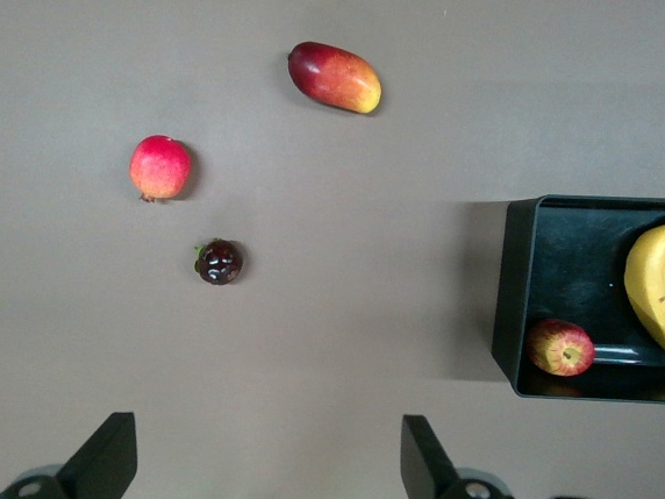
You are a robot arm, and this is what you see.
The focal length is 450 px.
[request] Give an estimate of the distance between the box @ (567, 244) and the apple @ (560, 347). Use m.
[reply] ~0.142 metres
[request] To grasp the small dark fruit @ (219, 262), what opening width is needed (m)?
[reply] ~0.061 metres
[request] Compared to 0.1 metres, is the red fruit @ (159, 163) wider?
[reply] no
